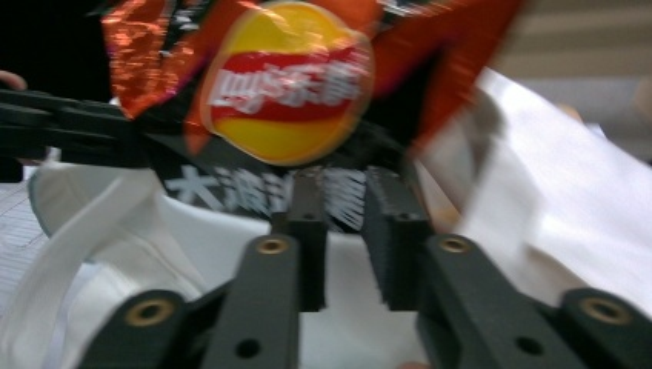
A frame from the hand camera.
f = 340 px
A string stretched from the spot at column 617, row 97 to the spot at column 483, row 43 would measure 233 cm.
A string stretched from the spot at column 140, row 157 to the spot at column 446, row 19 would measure 14 cm.
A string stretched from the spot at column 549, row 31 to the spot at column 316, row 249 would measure 154 cm.
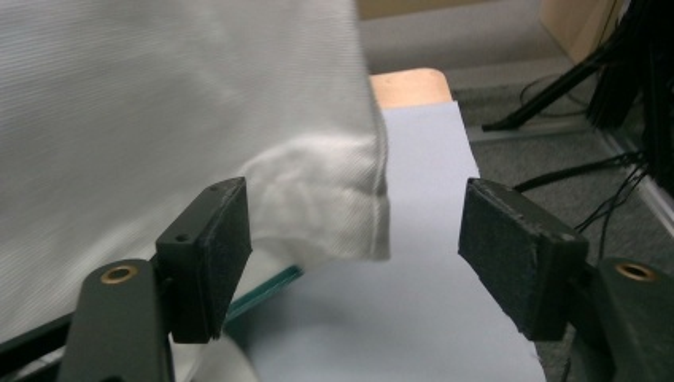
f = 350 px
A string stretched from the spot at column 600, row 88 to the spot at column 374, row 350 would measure 134 cm.
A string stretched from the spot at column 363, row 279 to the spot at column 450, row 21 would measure 215 cm.
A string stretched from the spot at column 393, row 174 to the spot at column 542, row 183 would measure 102 cm.
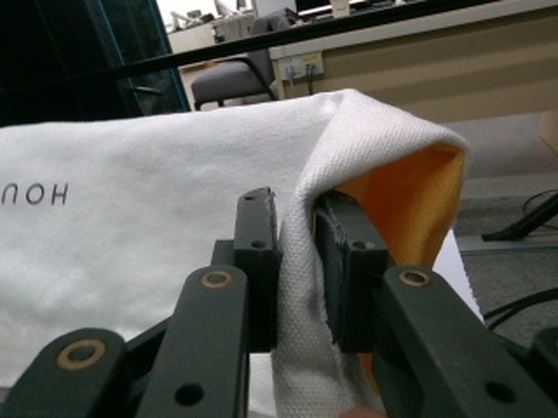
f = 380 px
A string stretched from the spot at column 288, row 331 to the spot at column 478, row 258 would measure 140 cm.
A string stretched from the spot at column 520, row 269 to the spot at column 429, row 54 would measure 80 cm.
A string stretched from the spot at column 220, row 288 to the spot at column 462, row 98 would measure 160 cm.
